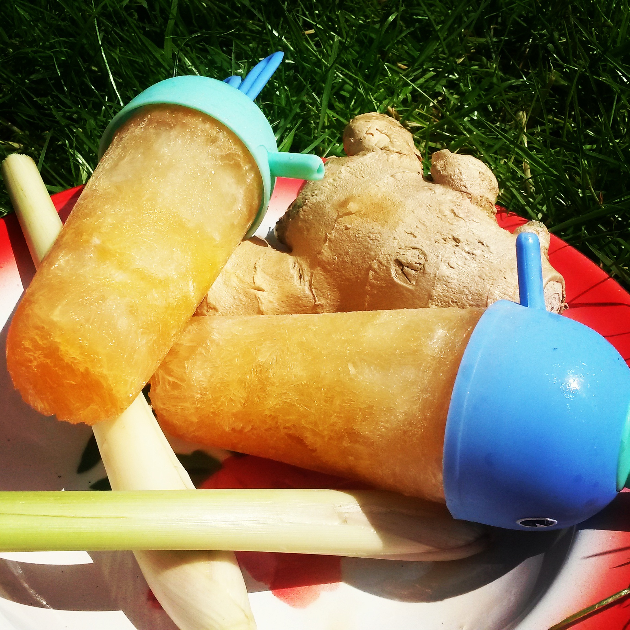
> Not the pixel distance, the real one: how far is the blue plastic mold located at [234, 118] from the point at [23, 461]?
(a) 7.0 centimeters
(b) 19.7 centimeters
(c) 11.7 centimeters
(c) 11.7 centimeters
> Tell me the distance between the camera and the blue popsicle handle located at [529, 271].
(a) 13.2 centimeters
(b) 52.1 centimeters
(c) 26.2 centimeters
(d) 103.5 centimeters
(c) 26.2 centimeters
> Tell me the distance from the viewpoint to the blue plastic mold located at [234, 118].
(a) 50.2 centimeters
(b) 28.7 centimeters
(b) 28.7 centimeters
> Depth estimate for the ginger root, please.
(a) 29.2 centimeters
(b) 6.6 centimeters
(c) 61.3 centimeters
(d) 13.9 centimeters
(a) 29.2 centimeters
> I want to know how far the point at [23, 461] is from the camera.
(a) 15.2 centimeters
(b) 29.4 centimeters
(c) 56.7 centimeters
(b) 29.4 centimeters
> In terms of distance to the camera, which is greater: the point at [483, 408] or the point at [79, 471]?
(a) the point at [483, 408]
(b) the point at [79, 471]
(b) the point at [79, 471]
